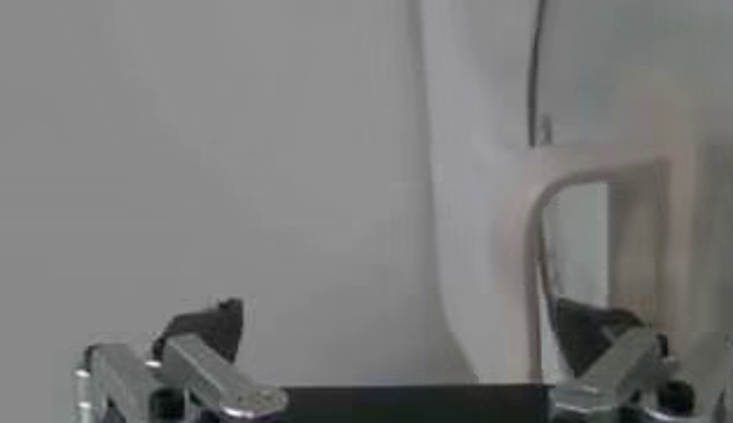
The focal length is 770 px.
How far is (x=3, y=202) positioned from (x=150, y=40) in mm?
153

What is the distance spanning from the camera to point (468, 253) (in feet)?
1.640

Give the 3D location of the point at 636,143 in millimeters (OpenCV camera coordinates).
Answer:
(96, -25, 275)

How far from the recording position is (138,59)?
0.515m

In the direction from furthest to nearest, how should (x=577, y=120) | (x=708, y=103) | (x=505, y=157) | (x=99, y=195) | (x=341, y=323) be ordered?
(x=341, y=323) > (x=99, y=195) > (x=505, y=157) > (x=577, y=120) > (x=708, y=103)

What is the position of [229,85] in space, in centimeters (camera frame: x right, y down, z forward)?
(-9.5, -8.9, 53.2)

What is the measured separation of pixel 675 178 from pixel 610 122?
0.101 ft

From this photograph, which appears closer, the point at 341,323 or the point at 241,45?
the point at 241,45

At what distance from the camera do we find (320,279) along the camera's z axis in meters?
0.593

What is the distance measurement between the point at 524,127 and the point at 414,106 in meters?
0.200

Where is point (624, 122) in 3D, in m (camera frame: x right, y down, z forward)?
(0.090, -0.031, 0.269)

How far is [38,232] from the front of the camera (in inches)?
21.33

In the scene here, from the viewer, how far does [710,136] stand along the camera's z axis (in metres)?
0.220

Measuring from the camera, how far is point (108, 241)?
55.3 cm

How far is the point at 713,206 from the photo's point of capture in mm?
231

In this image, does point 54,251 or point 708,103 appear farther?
point 54,251

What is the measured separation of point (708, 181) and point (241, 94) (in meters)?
0.369

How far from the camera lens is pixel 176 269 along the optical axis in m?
0.570

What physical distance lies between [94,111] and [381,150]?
8.06 inches

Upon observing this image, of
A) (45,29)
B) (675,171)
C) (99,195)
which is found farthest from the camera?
(99,195)

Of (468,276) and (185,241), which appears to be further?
(185,241)

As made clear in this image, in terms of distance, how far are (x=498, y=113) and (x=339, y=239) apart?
8.50 inches

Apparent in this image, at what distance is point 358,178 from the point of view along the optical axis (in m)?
0.571
